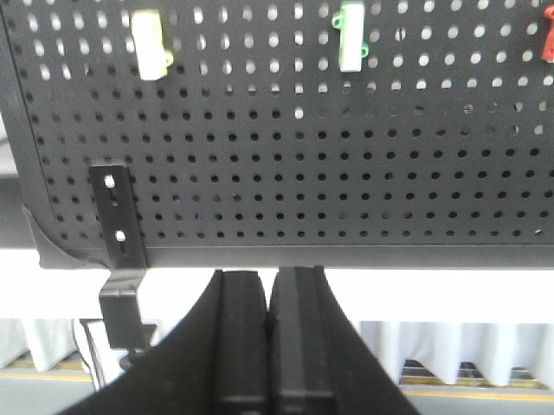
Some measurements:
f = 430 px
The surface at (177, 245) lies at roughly 34.7 centimeters from the camera.
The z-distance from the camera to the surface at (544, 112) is 28.4 centimeters.
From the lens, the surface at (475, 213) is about 31.5 centimeters away.
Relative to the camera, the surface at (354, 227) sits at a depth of 32.7 centimeters.
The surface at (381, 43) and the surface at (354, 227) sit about 13.4 centimeters from each other.
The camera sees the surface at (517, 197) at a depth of 30.8 centimeters.
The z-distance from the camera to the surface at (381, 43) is 27.4 centimeters.
